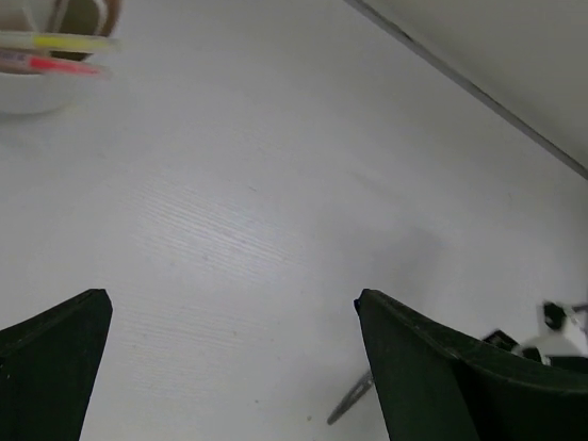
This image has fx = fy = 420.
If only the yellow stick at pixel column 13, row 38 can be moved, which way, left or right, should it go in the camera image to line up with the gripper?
right
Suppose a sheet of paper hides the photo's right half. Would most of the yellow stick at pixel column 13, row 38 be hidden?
no
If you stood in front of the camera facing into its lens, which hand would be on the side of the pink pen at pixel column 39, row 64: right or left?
right
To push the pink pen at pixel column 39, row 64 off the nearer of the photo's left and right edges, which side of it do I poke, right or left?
right
